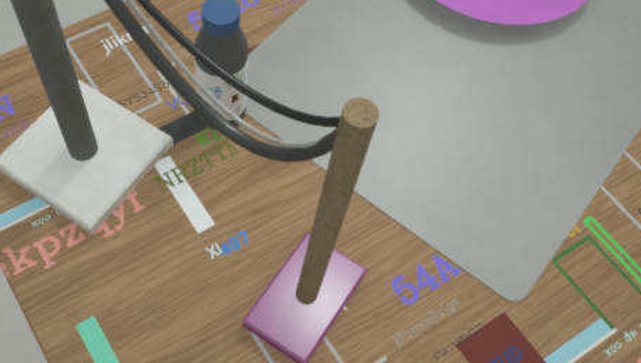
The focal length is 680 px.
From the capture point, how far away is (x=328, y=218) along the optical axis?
0.41m

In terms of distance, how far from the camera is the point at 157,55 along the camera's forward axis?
1.276ft

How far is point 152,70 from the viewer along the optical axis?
0.65 m

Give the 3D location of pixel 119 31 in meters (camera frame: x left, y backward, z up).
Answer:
(0.202, -0.670, 0.151)

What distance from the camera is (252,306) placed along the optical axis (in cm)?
54.7

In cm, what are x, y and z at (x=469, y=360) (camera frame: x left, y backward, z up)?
(-11.6, -54.8, -14.1)

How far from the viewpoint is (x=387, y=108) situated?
2.161 feet

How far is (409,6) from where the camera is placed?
727 millimetres

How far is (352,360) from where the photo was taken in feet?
1.76

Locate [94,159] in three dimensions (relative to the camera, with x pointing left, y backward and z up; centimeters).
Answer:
(19.7, -57.8, 1.9)

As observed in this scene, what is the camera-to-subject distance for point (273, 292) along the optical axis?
53.9 centimetres

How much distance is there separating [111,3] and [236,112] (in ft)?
0.80

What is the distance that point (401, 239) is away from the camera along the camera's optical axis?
593mm
